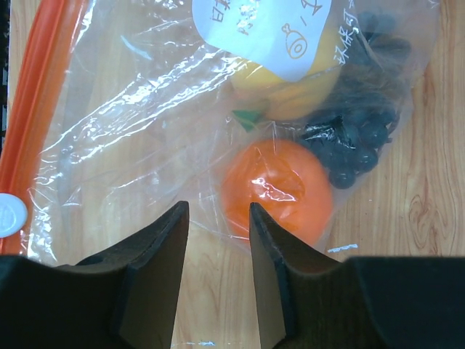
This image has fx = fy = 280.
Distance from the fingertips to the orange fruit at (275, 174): six centimetres.
